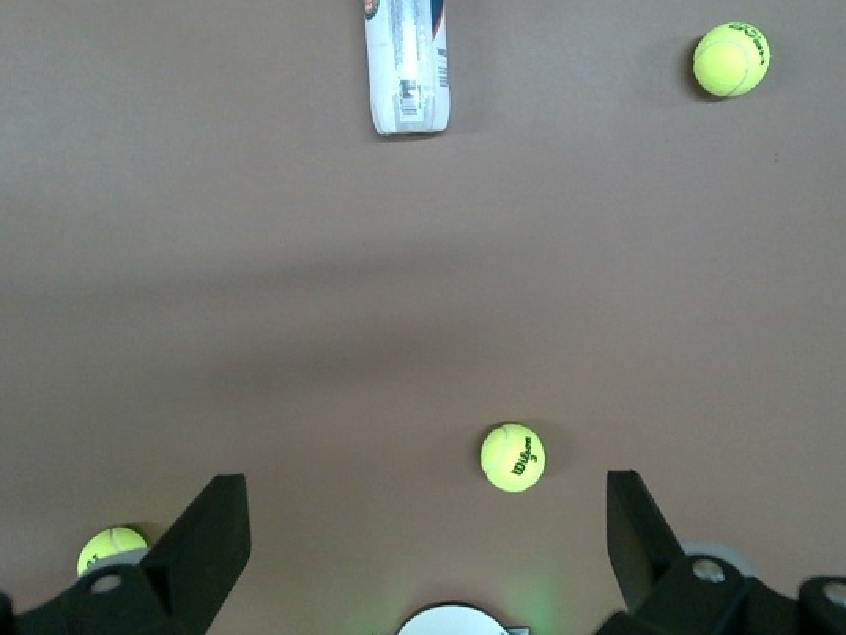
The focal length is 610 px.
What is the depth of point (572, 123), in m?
0.616
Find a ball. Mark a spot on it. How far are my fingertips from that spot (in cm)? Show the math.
Where the fingertips would meet: pixel (428, 481), depth ≈ 16.4 cm
Ball: pixel (512, 457), depth ≈ 62.6 cm
Ahead = object depth - fingertip depth = 62.6 - 16.4 = 46.2 cm
Right of the fingertips ≈ 5.6 cm
Down from the fingertips ≈ 14.4 cm
Straight-line distance = sqrt(ahead^2 + right^2 + down^2) = sqrt(46.2^2 + 5.6^2 + 14.4^2) = 48.7 cm
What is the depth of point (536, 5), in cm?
59.6
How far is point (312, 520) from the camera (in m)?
0.702
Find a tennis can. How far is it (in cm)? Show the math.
Position in the image: (404, 3)
Edge pixels: (364, 9), (443, 4)
Size in the image = sqrt((443 - 364)^2 + (9 - 4)^2) = 79 px
True size ≈ 7.1 cm
Depth = focal length * true size / size in the image = 610 * 7.1 / 79 = 54.8 cm
